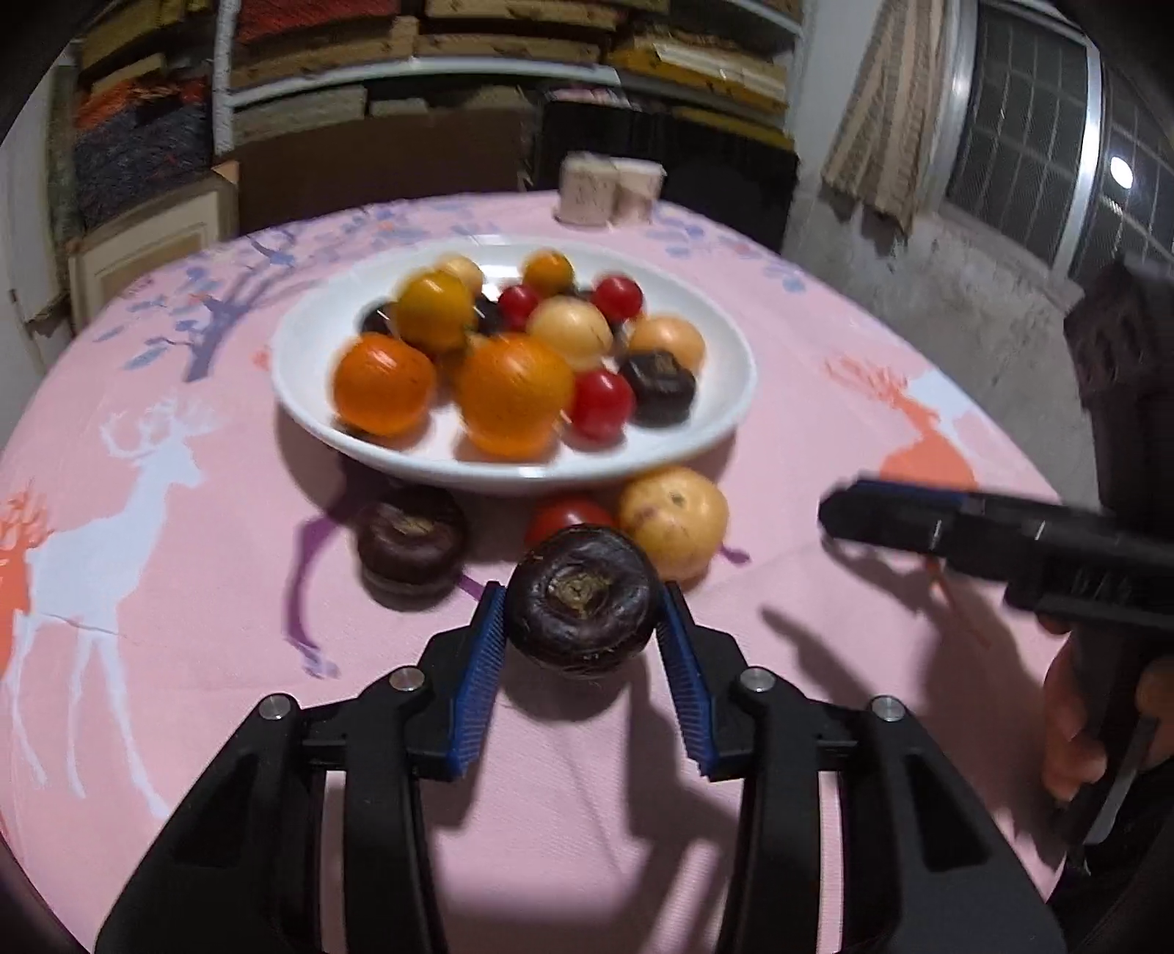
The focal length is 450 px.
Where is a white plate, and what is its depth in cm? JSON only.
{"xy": [320, 326], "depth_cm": 21.4}
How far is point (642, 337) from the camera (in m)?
0.226
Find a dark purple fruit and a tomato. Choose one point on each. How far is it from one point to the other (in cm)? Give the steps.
Dark purple fruit: pixel (585, 594), depth ≈ 11.2 cm
Tomato: pixel (605, 398), depth ≈ 18.0 cm
Gap across the image ≈ 6.3 cm
Depth gap = 18.0 − 11.2 = 6.8 cm
Total distance = √(gap across the image² + depth gap²) = √(6.3² + 6.8²) = 9.3 cm
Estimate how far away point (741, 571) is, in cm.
17.0
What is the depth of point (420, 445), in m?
0.180
